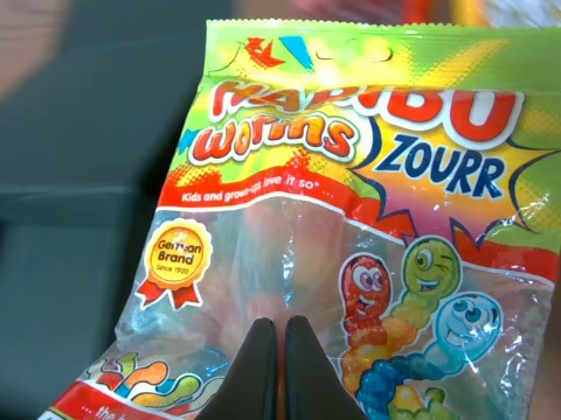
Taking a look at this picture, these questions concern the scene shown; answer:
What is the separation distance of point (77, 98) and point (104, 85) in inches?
0.89

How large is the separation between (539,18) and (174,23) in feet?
0.873

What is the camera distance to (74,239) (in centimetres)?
27.8

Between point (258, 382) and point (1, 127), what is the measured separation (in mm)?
316

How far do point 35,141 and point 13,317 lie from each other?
0.135 meters

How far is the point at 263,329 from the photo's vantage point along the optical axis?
8.7 cm

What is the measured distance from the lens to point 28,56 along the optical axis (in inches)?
14.66

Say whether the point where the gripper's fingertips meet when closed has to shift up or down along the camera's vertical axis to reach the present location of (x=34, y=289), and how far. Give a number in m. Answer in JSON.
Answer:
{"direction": "down", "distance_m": 0.026}

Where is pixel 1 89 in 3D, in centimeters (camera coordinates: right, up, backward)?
(-27.9, 12.1, -37.1)

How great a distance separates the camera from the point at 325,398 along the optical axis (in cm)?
6.1

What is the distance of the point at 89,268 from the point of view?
10.65 inches

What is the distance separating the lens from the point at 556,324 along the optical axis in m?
0.192

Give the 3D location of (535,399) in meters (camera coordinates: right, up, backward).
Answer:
(0.125, -0.093, -0.187)

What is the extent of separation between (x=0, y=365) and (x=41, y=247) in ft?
0.293

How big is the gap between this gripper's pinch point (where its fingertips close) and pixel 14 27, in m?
0.466

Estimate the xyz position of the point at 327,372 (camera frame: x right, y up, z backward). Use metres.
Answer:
(0.009, -0.030, -0.070)

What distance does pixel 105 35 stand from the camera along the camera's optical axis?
13.61 inches

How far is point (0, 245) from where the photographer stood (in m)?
0.295

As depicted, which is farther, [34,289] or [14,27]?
[14,27]

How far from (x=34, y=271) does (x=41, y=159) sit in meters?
0.098

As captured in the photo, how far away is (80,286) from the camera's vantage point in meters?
0.269
